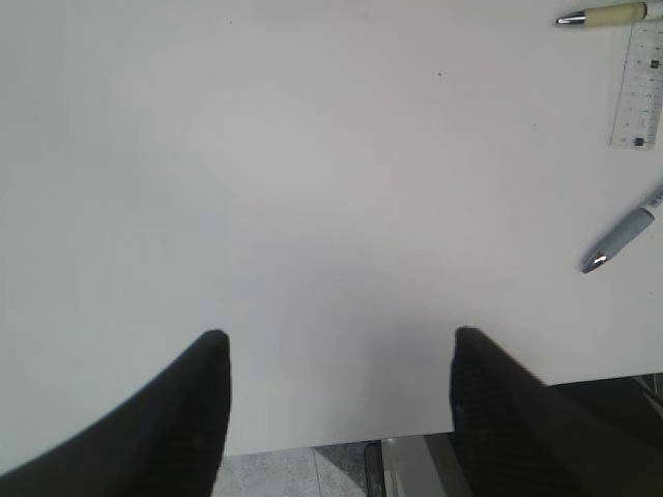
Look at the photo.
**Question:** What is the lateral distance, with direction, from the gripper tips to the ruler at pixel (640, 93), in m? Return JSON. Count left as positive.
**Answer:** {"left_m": -0.201}

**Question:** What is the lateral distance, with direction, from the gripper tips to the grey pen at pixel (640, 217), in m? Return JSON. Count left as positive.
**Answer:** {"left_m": -0.199}

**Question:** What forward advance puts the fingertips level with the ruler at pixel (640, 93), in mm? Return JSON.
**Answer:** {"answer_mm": 251}

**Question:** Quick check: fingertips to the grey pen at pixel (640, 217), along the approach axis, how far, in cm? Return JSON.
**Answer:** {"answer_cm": 21.8}

